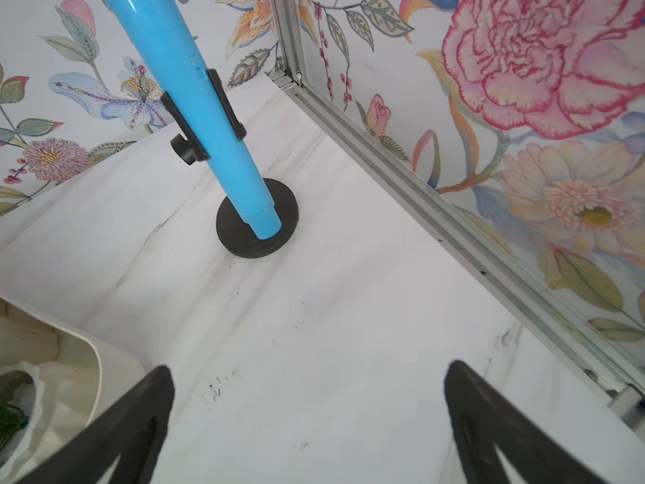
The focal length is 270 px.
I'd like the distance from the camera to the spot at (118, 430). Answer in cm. Depth: 6.8 cm.
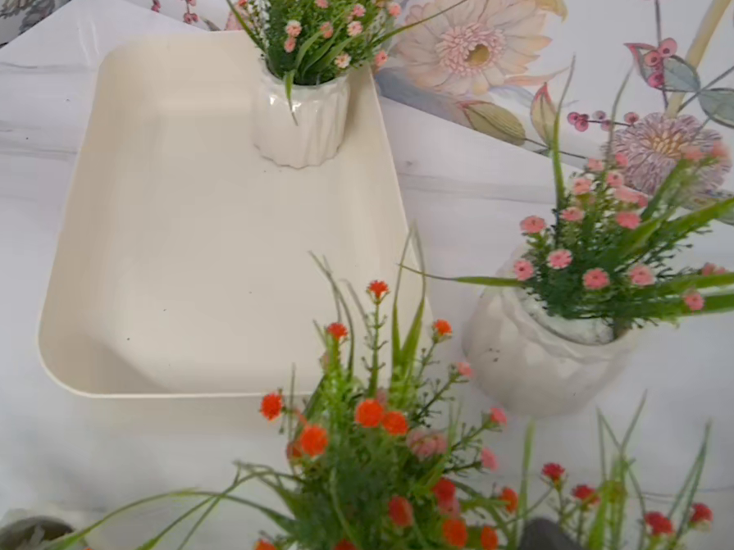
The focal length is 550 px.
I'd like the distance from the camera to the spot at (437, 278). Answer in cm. Depth: 46.9 cm.
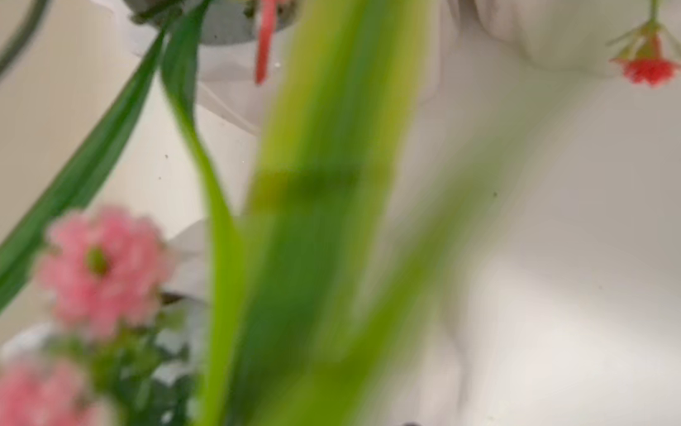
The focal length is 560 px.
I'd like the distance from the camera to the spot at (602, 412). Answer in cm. Depth: 16.2 cm.
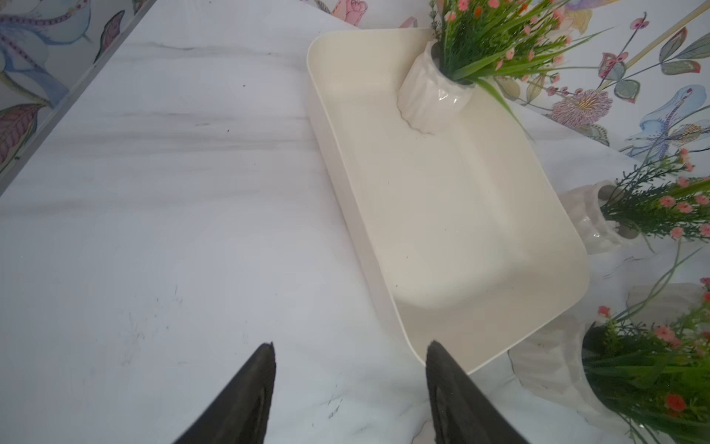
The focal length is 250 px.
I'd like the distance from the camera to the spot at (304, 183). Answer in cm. Depth: 30.8 cm.
